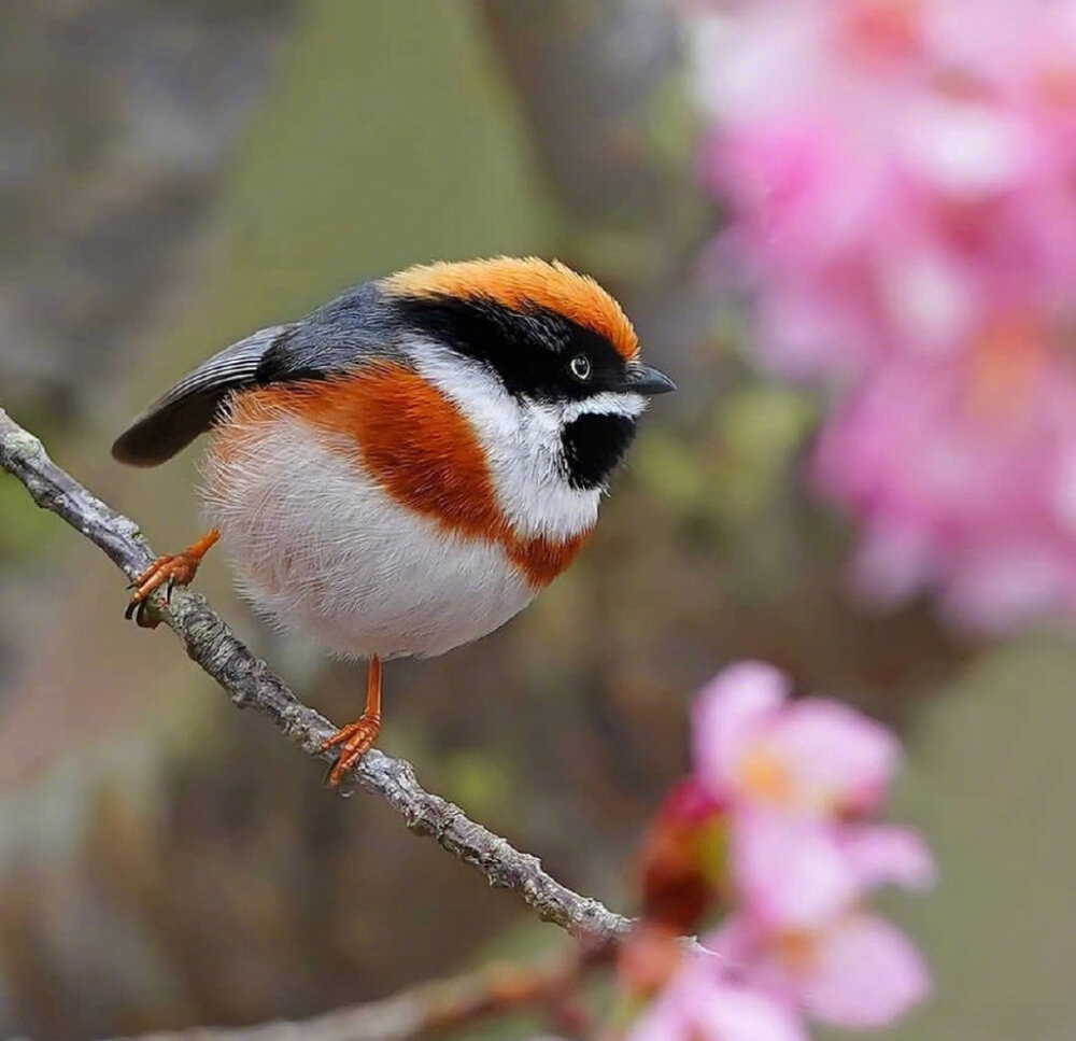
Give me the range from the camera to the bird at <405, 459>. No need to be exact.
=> Estimated at 37 centimeters.
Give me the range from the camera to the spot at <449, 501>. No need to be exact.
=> Estimated at 37 centimeters.
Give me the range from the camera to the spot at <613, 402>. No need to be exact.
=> Estimated at 38 centimeters.
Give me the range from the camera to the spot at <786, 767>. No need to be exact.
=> Estimated at 27 centimeters.
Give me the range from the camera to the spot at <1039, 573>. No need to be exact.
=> Estimated at 33 centimeters.
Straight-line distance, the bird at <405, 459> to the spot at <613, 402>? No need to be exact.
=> Approximately 3 centimeters.
